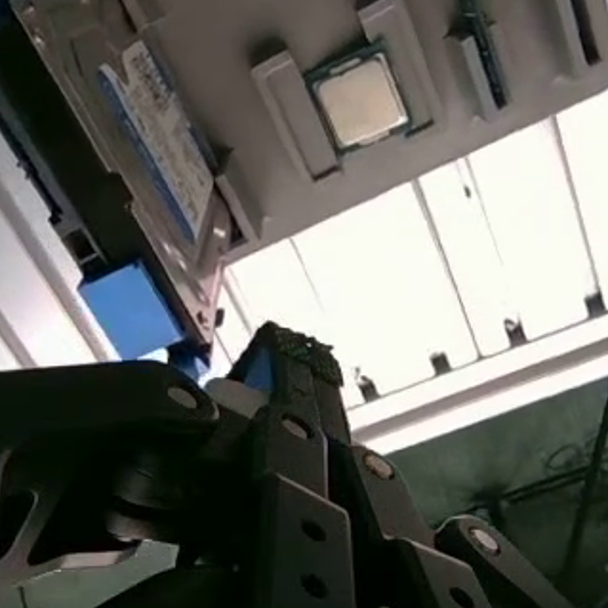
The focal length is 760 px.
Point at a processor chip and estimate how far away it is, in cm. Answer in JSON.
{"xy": [355, 94], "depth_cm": 31.2}
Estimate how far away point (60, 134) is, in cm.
19.3
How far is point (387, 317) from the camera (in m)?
0.383
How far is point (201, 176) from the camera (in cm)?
29.2
